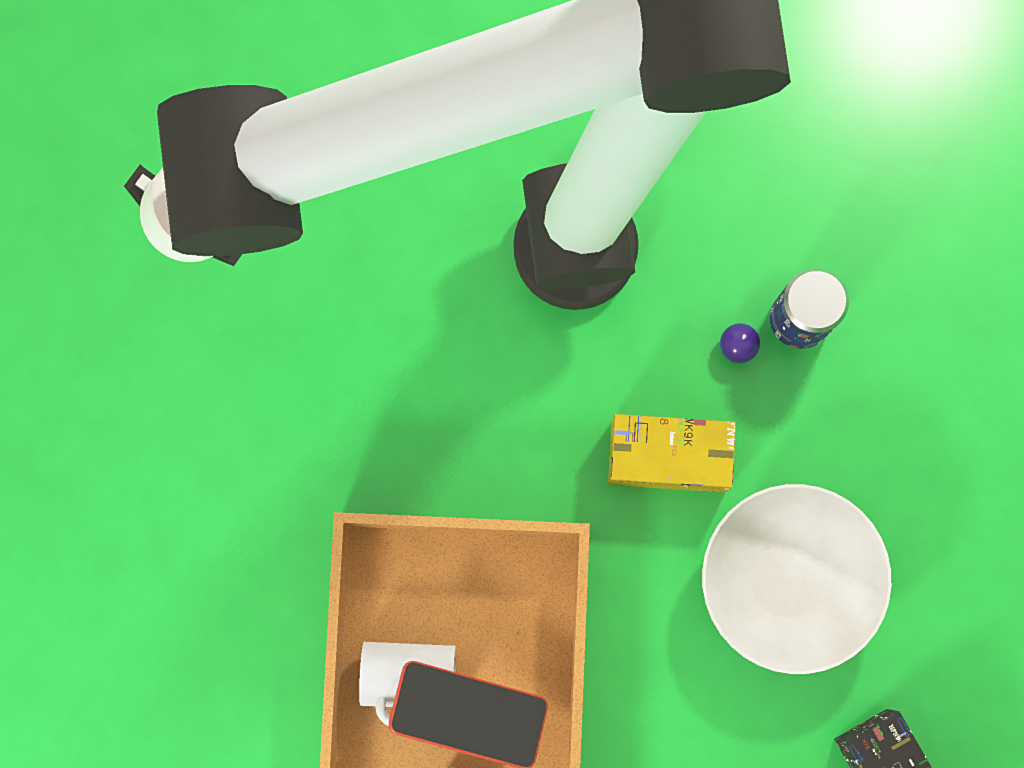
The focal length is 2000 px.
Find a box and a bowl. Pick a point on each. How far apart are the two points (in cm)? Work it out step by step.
Box: pixel (672, 453), depth ≈ 204.5 cm
Bowl: pixel (796, 579), depth ≈ 209.5 cm
Gap in the image plane ≈ 18.9 cm
Depth gap = 209.5 − 204.5 = 5.0 cm
Straight-line distance = √(gap in the image plane² + depth gap²) = √(18.9² + 5.0²) = 19.6 cm
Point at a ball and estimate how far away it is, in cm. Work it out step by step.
Pixel: (740, 343)
Edges: (720, 343), (760, 343)
Size in pixels = 760 − 720 = 40 px
Real size ≈ 4.2 cm
Depth = focal length × real size ÷ size in pixels = 2000 × 4.2 ÷ 40 = 210.0 cm
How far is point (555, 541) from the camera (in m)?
2.102
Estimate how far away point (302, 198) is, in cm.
150.7
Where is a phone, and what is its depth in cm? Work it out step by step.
Pixel: (468, 715)
Edges: (396, 695), (541, 734)
Size in pixels = √((541 − 396)² + (734 − 695)²) = 150 px
Real size ≈ 15.5 cm
Depth = focal length × real size ÷ size in pixels = 2000 × 15.5 ÷ 150 = 206.7 cm
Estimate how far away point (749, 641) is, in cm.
206.3
